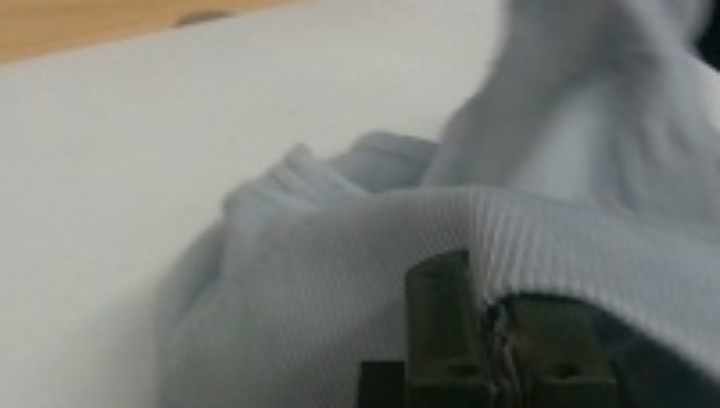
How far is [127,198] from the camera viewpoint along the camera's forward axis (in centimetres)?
31.4

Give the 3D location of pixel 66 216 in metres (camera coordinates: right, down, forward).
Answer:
(-0.110, 0.006, 0.301)

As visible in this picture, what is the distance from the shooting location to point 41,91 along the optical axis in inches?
13.91

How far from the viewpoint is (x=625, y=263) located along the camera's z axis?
0.338 ft

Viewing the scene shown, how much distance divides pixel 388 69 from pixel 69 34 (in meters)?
0.167

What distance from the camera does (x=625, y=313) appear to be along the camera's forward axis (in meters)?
0.096

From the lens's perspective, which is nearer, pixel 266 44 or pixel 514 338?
pixel 514 338

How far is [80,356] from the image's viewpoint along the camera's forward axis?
0.256 meters

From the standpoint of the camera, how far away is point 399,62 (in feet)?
1.401

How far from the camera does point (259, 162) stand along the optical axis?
0.345 meters

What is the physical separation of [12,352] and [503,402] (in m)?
0.214

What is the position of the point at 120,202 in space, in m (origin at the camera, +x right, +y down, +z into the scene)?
(-0.093, 0.000, 0.312)

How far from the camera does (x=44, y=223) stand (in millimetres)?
296

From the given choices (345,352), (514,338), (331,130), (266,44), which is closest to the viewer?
(514,338)

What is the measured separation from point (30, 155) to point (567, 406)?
0.957 ft

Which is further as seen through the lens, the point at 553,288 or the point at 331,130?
the point at 331,130

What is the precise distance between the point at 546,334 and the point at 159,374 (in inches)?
7.69
